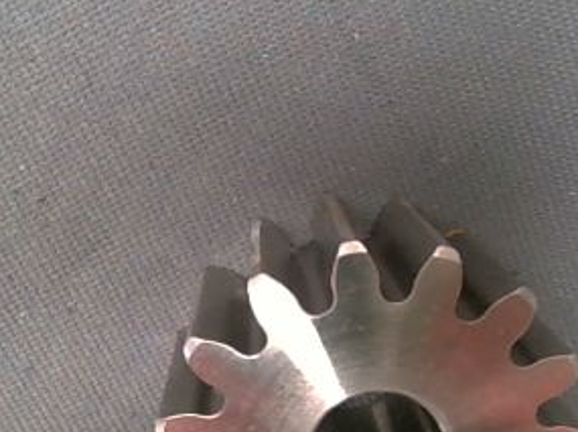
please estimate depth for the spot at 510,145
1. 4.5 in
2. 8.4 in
1
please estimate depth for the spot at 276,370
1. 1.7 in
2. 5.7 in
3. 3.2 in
3
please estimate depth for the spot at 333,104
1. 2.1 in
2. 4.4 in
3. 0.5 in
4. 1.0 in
2
